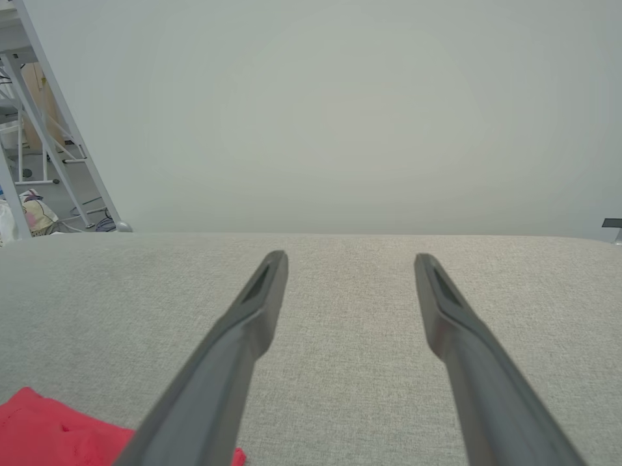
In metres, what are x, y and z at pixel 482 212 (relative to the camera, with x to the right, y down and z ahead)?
(0.348, -0.041, 0.619)

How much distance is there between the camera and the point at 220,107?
0.645 m

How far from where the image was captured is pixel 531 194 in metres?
0.574

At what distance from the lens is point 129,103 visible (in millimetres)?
697

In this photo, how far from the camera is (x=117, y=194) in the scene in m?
0.857

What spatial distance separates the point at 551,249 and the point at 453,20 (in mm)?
373

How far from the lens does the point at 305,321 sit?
326 millimetres

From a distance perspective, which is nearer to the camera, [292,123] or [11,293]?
[11,293]

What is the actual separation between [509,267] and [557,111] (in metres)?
0.321

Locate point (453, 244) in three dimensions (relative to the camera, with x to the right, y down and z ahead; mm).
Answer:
(201, 16, 433)

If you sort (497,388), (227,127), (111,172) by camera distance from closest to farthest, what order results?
(497,388)
(227,127)
(111,172)

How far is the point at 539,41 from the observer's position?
1.468 ft

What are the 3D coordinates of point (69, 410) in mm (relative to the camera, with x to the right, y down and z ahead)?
(-197, 145, 269)

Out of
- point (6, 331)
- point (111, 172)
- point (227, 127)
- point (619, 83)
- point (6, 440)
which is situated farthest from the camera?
point (111, 172)

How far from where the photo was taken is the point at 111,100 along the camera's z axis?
70.6 centimetres

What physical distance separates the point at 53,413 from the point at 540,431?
34.4 cm

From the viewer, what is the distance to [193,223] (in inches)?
33.11

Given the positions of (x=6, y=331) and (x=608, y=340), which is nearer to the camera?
(x=608, y=340)

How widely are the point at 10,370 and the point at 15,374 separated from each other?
0.037 ft

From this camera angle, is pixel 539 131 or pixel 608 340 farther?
pixel 539 131

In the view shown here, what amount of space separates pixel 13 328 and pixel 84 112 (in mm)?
552

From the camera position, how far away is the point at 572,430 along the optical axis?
0.207 m

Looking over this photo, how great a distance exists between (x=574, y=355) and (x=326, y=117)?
51.5 cm
